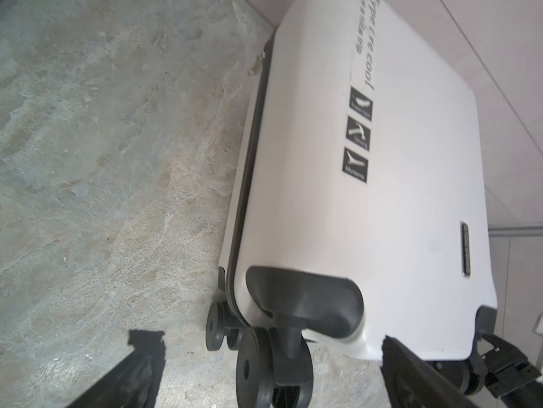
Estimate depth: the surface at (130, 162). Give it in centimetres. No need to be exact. Roughly 31 cm
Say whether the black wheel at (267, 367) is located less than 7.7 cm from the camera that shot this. No
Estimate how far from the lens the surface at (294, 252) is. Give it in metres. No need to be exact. Roughly 0.16 m
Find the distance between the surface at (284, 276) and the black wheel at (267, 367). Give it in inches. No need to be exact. Roughly 2 in
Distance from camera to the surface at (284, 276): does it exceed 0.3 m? No
